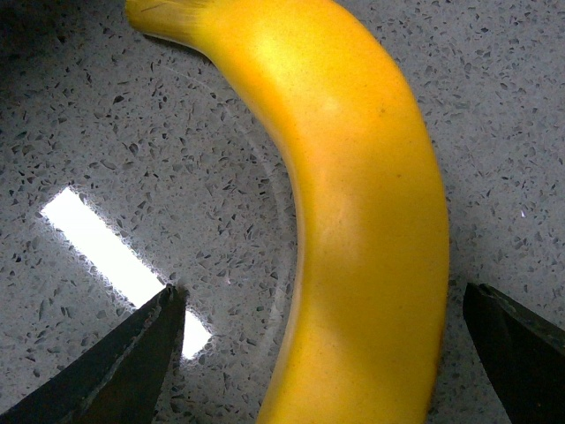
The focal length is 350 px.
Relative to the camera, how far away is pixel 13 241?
0.10 meters

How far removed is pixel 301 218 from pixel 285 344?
29 millimetres

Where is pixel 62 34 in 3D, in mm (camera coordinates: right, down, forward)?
(-71, -59, 112)

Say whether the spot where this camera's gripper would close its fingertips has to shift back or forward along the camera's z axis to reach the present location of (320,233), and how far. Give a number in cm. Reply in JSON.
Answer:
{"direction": "back", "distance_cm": 2.3}

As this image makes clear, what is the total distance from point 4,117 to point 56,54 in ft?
0.08

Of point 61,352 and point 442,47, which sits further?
point 442,47

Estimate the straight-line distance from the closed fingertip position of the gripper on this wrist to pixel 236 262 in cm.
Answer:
2.6

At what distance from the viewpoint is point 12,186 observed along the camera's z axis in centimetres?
10.4

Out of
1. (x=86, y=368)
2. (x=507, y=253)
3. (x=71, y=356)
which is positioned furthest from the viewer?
(x=507, y=253)

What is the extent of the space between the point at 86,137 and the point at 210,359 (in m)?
0.08

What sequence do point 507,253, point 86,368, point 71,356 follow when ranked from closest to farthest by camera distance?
point 86,368 → point 71,356 → point 507,253

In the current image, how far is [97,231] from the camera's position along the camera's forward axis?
10.5 cm

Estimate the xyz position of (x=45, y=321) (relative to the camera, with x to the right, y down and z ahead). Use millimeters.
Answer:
(-69, 30, 101)

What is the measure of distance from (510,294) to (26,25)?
0.18 metres

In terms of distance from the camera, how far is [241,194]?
113mm

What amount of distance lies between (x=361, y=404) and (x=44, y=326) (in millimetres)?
90

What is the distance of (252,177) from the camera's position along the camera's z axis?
114mm

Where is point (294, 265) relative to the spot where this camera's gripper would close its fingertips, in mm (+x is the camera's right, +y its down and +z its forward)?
(-4, -7, 11)

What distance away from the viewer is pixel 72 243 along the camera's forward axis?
104 mm

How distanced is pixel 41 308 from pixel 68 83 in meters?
0.07

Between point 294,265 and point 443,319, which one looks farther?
point 294,265

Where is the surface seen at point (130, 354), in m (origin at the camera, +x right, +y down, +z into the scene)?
(-0.033, 0.030, 0.075)

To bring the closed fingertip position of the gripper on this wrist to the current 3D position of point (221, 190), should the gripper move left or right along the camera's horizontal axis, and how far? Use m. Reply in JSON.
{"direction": "left", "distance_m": 0.028}

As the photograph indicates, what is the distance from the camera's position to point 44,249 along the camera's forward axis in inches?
4.05

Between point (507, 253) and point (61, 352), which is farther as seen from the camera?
point (507, 253)

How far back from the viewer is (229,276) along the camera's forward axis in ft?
0.36

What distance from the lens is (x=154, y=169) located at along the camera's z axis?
0.364 feet
